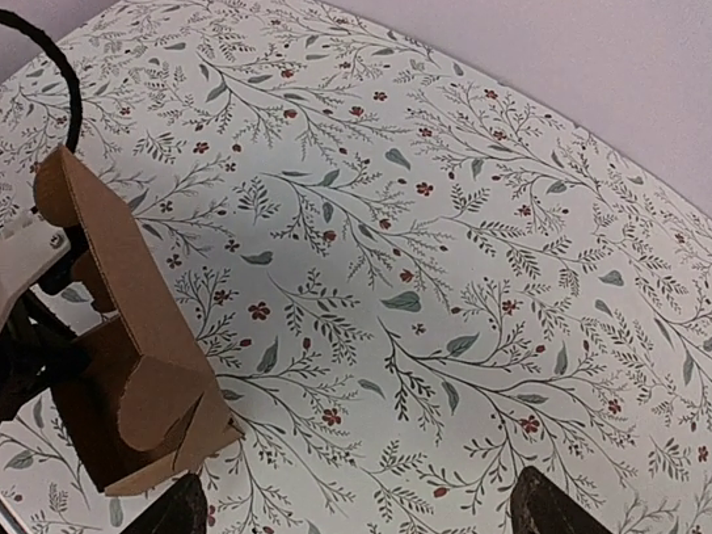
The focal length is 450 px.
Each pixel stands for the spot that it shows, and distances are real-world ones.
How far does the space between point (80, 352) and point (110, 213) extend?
131 millimetres

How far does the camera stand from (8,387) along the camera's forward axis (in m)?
0.18

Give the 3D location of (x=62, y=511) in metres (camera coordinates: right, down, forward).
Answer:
(-0.233, 0.194, 0.265)

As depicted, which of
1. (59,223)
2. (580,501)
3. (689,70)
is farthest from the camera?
(689,70)

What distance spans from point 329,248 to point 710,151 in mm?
476

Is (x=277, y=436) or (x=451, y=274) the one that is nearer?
(x=277, y=436)

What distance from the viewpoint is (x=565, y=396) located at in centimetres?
34.8

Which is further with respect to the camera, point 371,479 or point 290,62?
point 290,62

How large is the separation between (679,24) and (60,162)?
55.3cm

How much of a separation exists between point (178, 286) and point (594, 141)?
0.52 meters

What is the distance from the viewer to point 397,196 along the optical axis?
0.43 m

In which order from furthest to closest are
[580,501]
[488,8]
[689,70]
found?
[488,8]
[689,70]
[580,501]

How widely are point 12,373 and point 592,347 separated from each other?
442 mm

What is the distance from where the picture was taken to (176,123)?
45.6 centimetres

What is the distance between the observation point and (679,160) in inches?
17.92

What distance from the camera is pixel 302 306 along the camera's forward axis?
1.210 feet

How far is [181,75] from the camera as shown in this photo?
0.50 m

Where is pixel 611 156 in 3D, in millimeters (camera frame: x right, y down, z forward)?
(327, -141, 496)

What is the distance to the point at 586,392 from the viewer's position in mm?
351

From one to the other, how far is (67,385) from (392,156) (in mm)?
365

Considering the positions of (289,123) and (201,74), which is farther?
(201,74)

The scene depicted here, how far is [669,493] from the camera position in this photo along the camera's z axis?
0.31 metres

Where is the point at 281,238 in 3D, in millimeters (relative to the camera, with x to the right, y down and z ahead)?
(-67, -26, 398)
